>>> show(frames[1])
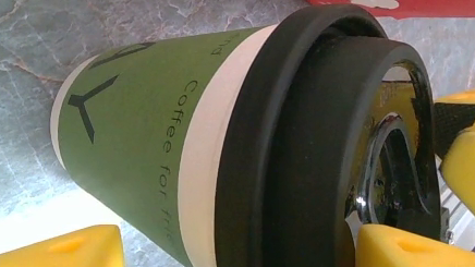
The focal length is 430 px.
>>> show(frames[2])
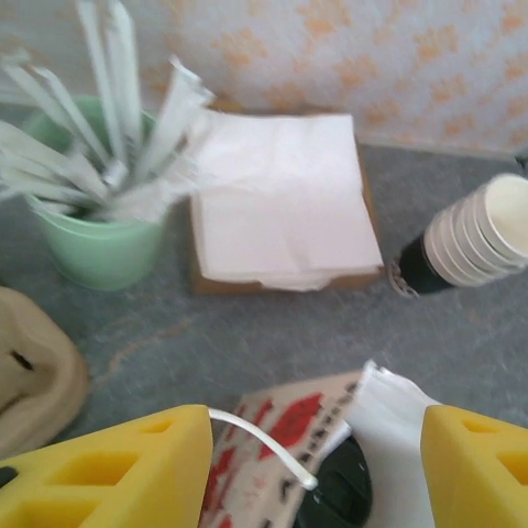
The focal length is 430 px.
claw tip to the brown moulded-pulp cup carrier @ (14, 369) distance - 310 millimetres
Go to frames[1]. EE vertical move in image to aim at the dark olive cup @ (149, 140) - up
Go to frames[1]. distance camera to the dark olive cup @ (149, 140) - 102 millimetres
